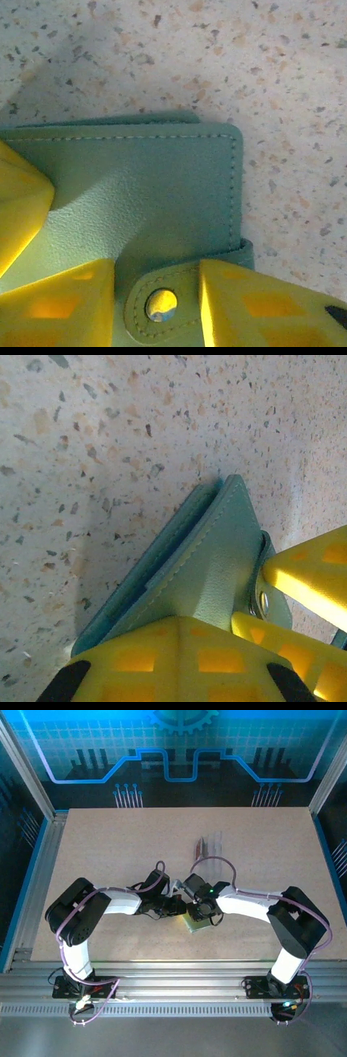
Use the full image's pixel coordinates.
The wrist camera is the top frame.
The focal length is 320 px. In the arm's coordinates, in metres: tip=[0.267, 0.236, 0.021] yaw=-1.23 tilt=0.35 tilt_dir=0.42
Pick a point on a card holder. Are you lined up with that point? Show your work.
Card holder: pixel (159, 194)
Where the gripper would land: (156, 274)
Offset right in the image: about 0.001 m
Offset up in the image: about 0.024 m
Image right, in the arm's axes = (cos(yaw), sin(yaw)) = (cos(-1.23), sin(-1.23)) = (0.334, -0.942)
Image up, in the arm's axes = (-sin(yaw), cos(yaw)) = (0.942, 0.334)
Move = offset right * image right + offset up * image up = 0.001 * (0.334, -0.942) + 0.024 * (0.942, 0.334) = (0.023, 0.007) m
Target = tip + move = (0.267, 0.236) + (0.023, 0.007) = (0.290, 0.243) m
Length of the move = sqrt(0.023^2 + 0.007^2) = 0.024 m
Lined up (within 0.02 m)? 0.024 >= 0.02, so no
